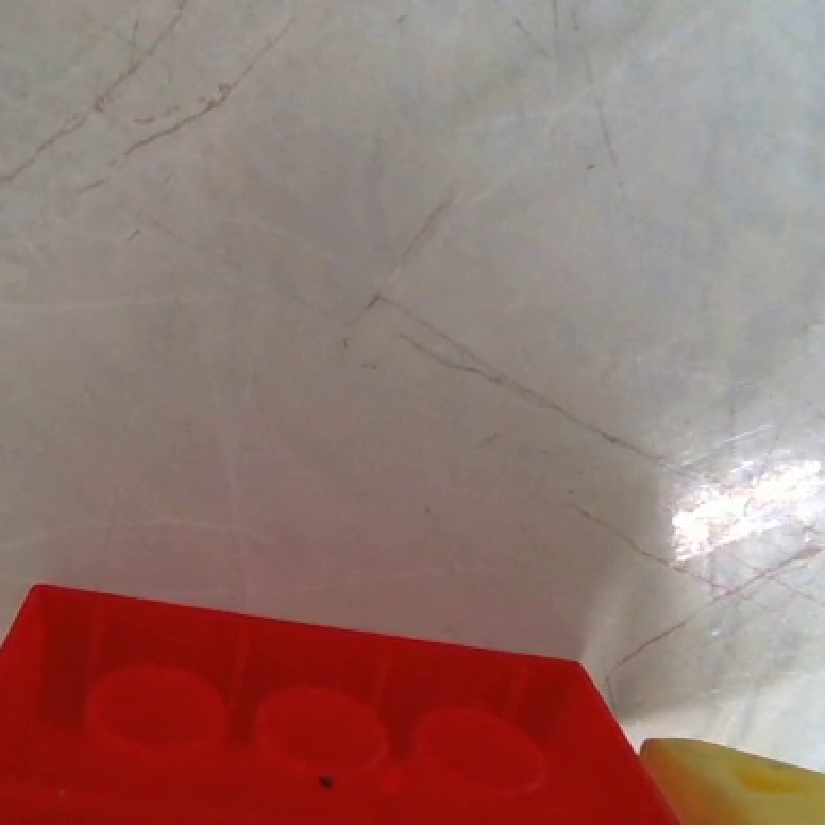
- end effector tip to the red brick near 311,806 distance (mm): 23
